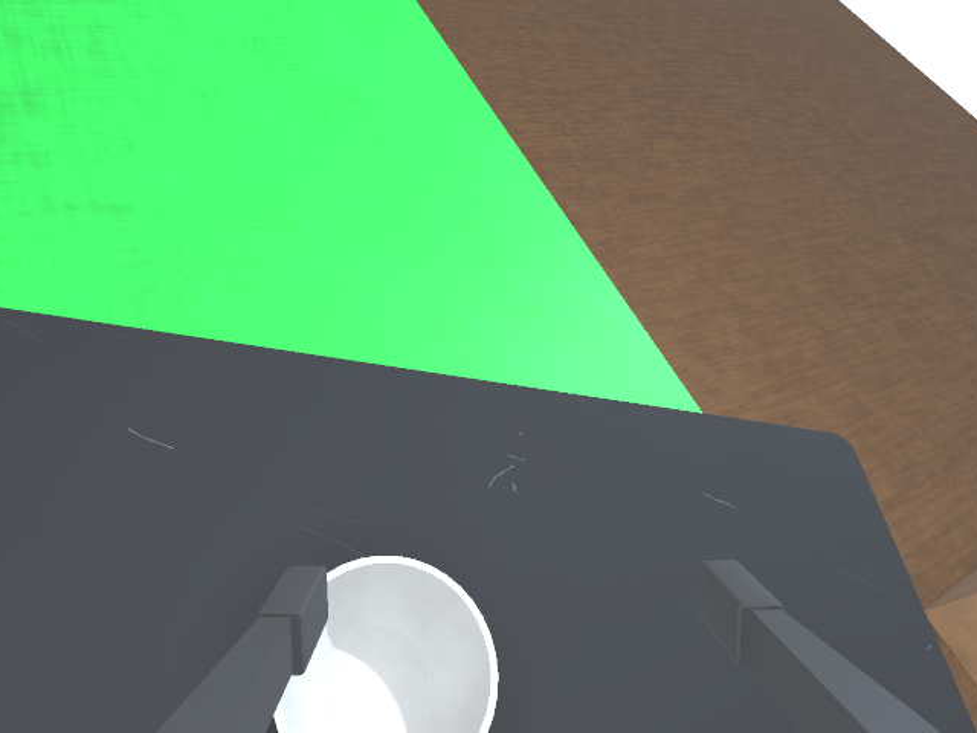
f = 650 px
1. Calculate the end-effector-frame translation, excluding approach, that aligns the gripper with the bowl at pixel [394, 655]. [mm] Roughly is fine. Answer in a sentence.
Depth aside, aligning with the bowl needs a move of 40 millimeters left and 80 millimeters down.
2. How far forward of the tool tip is the bowl, along the tool axis? [mm] Roughly is fine. Answer in a sentence.
Ignoring sideways offset, the bowl is ahead of the fingertips along the gripper's pointing direction by 112 millimeters.
3. How far is it from the fingertips to the spot at pixel [735, 701]? [mm] Roughly is fine. Answer in a sentence.
From the end effector fingertips to the spot at pixel [735, 701] it is 225 millimeters.
4. How big is the sideways gap from the hand to the spot at pixel [622, 607], and which way? [mm] Roughly is fine. Answer in a sentence.
Seen from the wrist camera, the spot at pixel [622, 607] is offset from the fingertips by 66 millimeters right.
